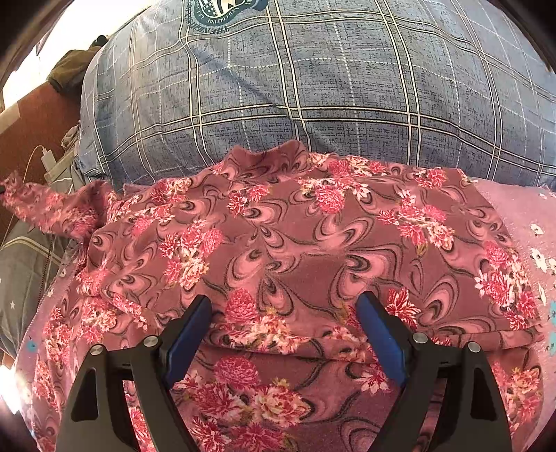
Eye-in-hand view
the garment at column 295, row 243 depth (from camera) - 132mm
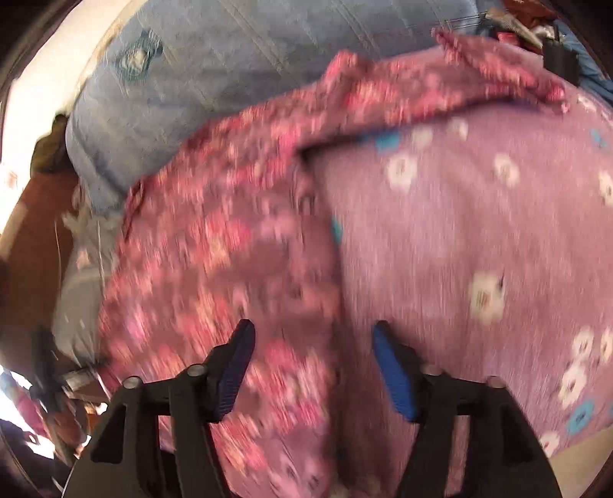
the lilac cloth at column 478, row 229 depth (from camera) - 99mm
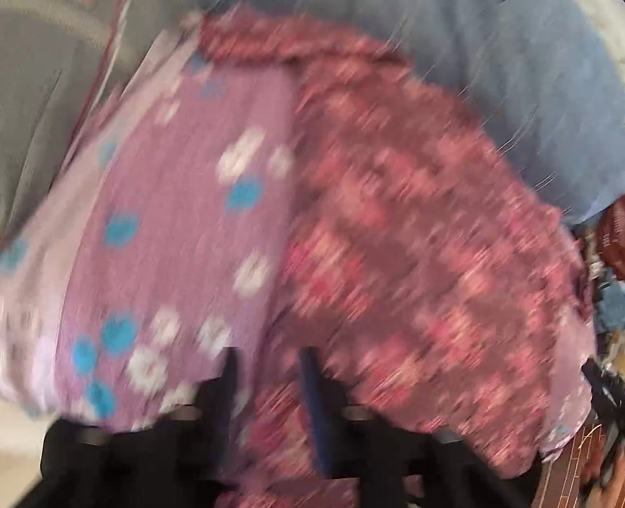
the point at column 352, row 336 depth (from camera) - 206mm
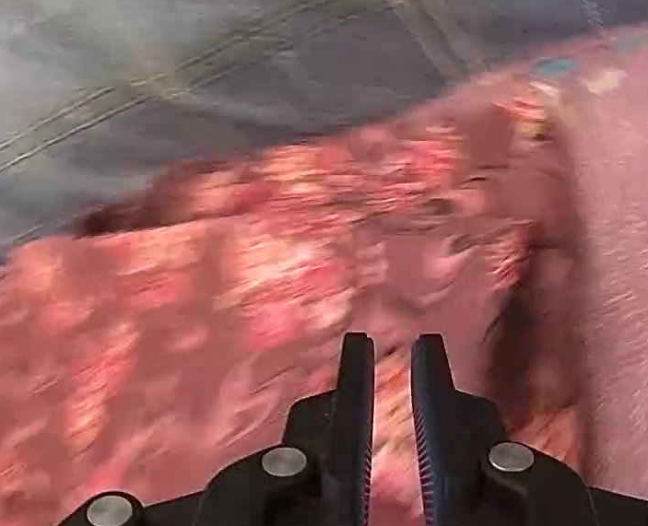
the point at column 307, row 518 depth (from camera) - 74mm
